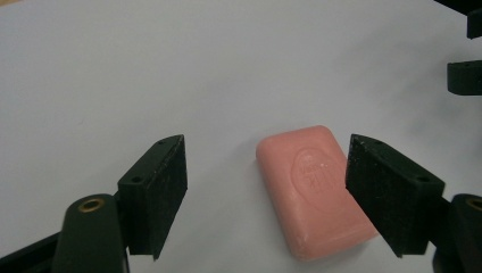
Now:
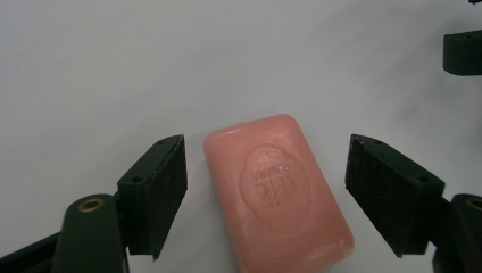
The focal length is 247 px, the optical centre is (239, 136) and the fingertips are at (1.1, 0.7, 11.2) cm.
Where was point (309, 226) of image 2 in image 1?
[347, 209]
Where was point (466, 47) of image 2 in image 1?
[466, 73]
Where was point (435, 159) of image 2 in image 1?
[443, 166]
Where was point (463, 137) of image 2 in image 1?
[466, 148]
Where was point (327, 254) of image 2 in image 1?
[363, 230]
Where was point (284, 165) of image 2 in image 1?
[324, 163]
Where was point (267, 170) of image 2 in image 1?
[312, 166]
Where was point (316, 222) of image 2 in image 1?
[352, 206]
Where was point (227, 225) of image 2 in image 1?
[280, 209]
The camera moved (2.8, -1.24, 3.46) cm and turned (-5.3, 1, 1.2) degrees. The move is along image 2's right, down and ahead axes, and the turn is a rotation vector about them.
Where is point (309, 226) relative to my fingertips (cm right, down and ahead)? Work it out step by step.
In image 1: (347, 209)
Lens distortion: small
With the camera's turn undone = (347, 209) rotated by (5.3, -1, -1.2) degrees = (341, 182)
Disparity in y = 182 − 226 = -44 px
Pixels from centre = 182 − 136 = 46 px
Depth = (focal length × move down − pixels from centre × move ahead) / disparity = (247 × (-1.24) − 46 × 3.46) / (-44) = (-306.28 − 159.16) / (-44) = -465.44 / (-44) = 10.6 cm
Right of the camera = (x − centre x) × depth / focal length = (309 − 239) × 10.6 / 247 = 3.0 cm
Down from the camera = (y − centre y) × depth / focal length = (226 − 136) × 10.6 / 247 = 3.9 cm
From the fingertips = (right, down, depth) − fingertips = (3.0, 3.9, 10.6) − (1.1, 0.7, 11.2) = (1.9, 3.2, -0.6) cm
Between the fingers? no
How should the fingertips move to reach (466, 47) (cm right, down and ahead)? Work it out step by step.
In image 1: (466, 73)
Lens distortion: small
With the camera's turn undone = (466, 73) rotated by (5.3, -1, -1.2) degrees = (463, 44)
Disparity in x = 463 − 466 = -3 px, too small to triangulate
Depth by eye ≈ 12.6 cm
Right of the camera = (x − centre x) × depth / focal length = (466 − 239) × 12.6 / 247 = 11.6 cm
Down from the camera = (y − centre y) × depth / focal length = (47 − 136) × 12.6 / 247 = -4.5 cm
From the fingertips = (right, down, depth) − fingertips = (11.6, -4.5, 12.6) − (1.1, 0.7, 11.2) = (10.5, -5.2, 1.4) cm
Between the fingers? no
